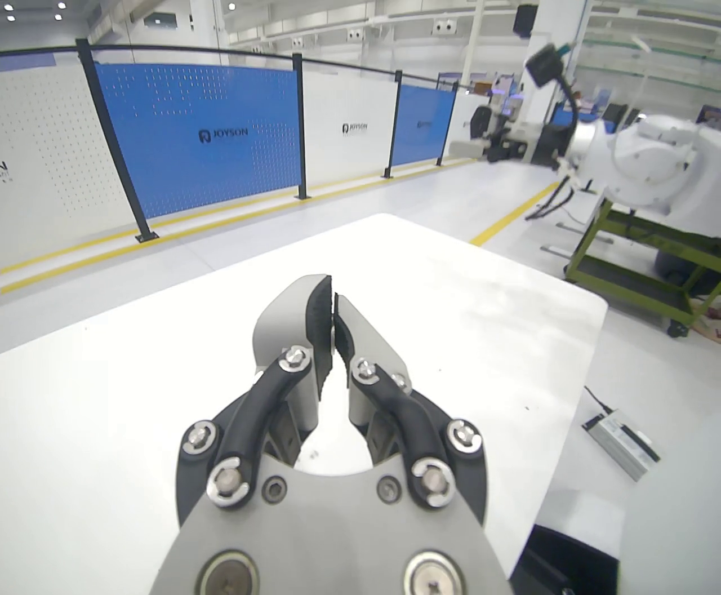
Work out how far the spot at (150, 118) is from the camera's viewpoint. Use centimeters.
160.5 cm
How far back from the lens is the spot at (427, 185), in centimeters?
325.6 cm
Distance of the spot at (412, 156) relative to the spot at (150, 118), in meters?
3.169 m
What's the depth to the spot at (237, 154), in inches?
82.6 in
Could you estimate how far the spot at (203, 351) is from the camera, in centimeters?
38.0 cm
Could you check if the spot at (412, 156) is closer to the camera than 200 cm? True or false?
False
